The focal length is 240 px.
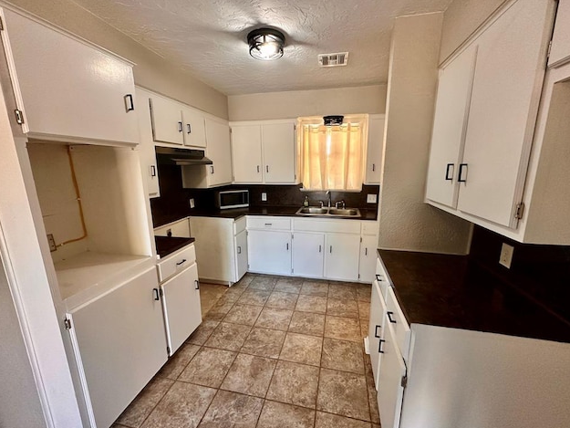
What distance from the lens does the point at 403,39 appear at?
1.58 metres

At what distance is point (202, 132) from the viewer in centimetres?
276

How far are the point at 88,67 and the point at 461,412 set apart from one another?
2346 mm

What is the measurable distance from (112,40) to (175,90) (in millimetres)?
659

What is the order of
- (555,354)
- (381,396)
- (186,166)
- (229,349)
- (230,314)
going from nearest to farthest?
(555,354) → (381,396) → (229,349) → (230,314) → (186,166)

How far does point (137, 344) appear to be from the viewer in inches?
60.0

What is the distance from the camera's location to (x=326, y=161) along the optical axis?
3.33 meters

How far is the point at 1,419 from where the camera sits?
117 centimetres

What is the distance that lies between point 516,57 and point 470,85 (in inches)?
12.0

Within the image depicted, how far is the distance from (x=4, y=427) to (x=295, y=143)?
3.23 m

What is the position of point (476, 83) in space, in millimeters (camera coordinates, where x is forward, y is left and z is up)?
(1137, -926, 630)

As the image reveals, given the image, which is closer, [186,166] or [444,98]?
[444,98]

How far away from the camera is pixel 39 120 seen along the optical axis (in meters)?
1.00

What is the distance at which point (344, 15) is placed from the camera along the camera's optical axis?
5.16 feet

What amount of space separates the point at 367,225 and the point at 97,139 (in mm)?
2615

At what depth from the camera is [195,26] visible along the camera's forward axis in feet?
5.51

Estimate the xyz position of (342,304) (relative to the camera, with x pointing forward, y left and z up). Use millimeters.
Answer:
(2684, -657, -1033)

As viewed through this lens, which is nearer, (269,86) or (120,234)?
(120,234)

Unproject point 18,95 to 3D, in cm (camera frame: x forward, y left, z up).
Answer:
(93, 103, 46)

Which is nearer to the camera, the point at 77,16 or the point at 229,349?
the point at 77,16

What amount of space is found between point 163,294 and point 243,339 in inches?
33.1

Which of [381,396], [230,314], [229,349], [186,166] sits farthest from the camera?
[186,166]

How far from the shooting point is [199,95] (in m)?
2.72
